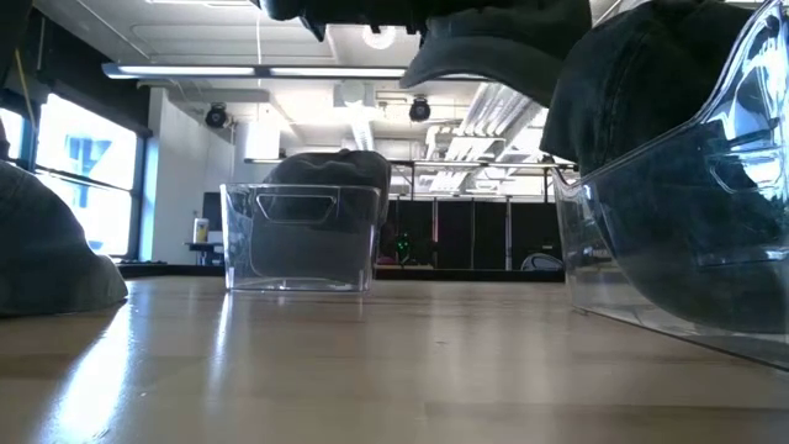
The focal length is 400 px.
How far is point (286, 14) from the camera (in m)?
0.467
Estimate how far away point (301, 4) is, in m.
0.468
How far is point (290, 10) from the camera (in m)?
0.463
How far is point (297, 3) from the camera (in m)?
0.458
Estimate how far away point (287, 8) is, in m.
0.457
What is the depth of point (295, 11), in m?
0.470
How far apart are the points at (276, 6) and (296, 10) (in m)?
0.025
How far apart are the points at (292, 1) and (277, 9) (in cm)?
2.0
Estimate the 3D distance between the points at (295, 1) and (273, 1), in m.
0.025
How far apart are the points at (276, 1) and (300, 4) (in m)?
0.032
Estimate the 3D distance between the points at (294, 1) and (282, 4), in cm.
1.3
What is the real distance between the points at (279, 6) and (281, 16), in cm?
1.8
